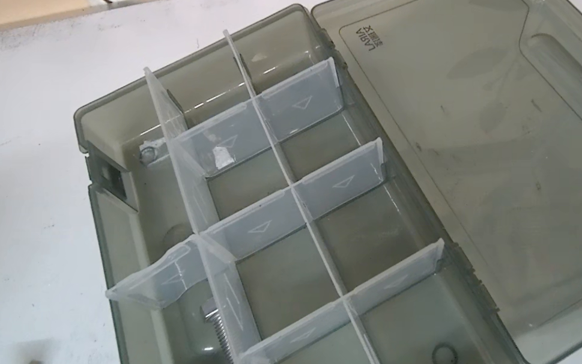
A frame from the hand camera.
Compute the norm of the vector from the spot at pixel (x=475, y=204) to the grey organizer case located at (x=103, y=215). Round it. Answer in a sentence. The Euclidean distance from the spot at pixel (x=475, y=204) to the grey organizer case located at (x=103, y=215) measures 10 inches.
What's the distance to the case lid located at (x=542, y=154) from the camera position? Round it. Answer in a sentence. The case lid located at (x=542, y=154) is at a depth of 11 inches.
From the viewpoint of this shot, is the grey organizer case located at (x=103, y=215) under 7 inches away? No.
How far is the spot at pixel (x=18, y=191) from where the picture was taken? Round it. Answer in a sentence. The spot at pixel (x=18, y=191) appears at a camera distance of 15 inches.
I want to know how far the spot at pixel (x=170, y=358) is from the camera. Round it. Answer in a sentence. Relative to the camera, the spot at pixel (x=170, y=358) sits at a depth of 11 inches.
